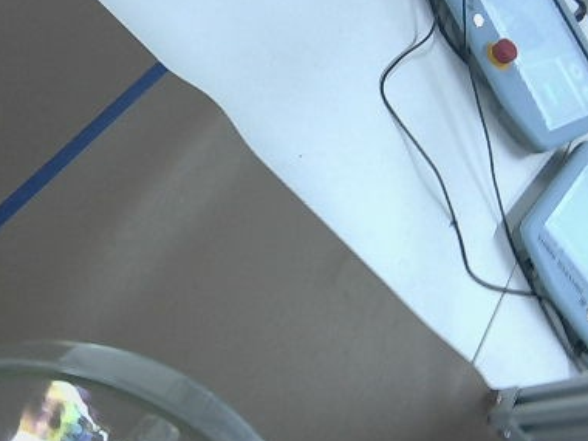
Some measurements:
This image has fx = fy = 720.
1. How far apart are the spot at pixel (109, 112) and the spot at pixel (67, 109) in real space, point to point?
They're about 3 centimeters apart.
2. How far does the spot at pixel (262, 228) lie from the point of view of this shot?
About 52 centimeters from the camera.
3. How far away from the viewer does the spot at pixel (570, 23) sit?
Looks like 96 centimeters.
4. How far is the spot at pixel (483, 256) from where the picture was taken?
The spot at pixel (483, 256) sits about 78 centimeters away.
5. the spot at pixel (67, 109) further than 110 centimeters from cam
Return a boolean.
false
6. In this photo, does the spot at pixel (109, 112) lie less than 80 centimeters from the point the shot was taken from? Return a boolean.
true
